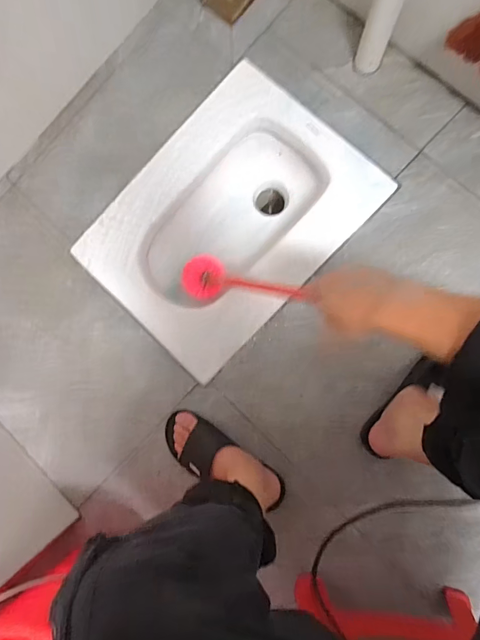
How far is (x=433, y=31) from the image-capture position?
2.269ft

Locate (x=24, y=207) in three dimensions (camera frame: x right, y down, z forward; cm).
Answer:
(-47.4, -24.6, 78.7)

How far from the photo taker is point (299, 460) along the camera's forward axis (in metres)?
0.694

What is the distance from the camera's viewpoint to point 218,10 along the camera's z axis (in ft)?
2.557

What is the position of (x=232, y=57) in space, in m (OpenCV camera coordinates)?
(-0.019, -0.545, 0.781)

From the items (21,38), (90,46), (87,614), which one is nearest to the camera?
(87,614)

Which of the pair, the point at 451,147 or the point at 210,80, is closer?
the point at 451,147

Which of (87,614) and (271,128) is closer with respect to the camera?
(87,614)

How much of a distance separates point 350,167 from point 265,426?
0.525 metres

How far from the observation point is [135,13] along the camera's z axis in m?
0.781

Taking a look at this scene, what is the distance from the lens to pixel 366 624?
645 mm

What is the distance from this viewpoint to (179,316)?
0.735 m

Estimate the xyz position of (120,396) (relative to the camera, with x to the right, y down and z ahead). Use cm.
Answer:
(-24.5, 15.6, 73.0)

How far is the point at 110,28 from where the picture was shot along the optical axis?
2.524 ft

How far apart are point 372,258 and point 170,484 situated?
0.590 m

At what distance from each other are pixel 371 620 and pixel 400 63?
40.34 inches

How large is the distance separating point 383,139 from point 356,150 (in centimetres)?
5.7

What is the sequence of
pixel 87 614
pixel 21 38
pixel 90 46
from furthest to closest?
pixel 90 46
pixel 21 38
pixel 87 614

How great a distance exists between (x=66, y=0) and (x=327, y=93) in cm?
52.8

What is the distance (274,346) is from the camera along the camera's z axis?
0.719 meters

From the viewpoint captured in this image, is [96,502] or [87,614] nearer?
[87,614]

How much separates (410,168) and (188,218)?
1.499ft

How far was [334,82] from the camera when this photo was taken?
2.483 feet
